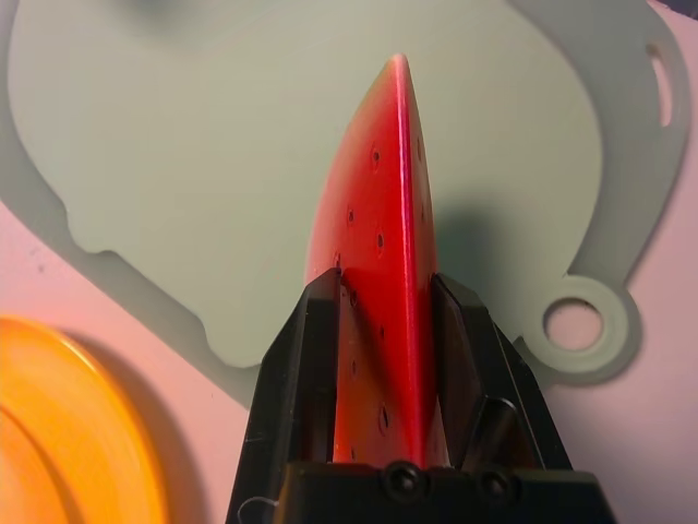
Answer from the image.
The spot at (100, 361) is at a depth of 0.233 m.
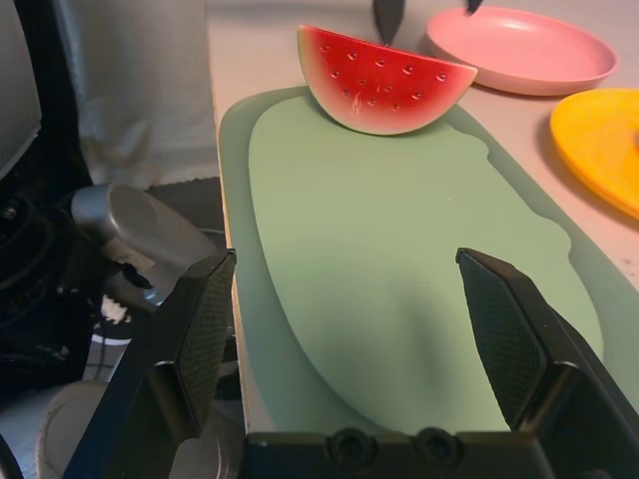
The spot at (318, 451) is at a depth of 0.061 m.
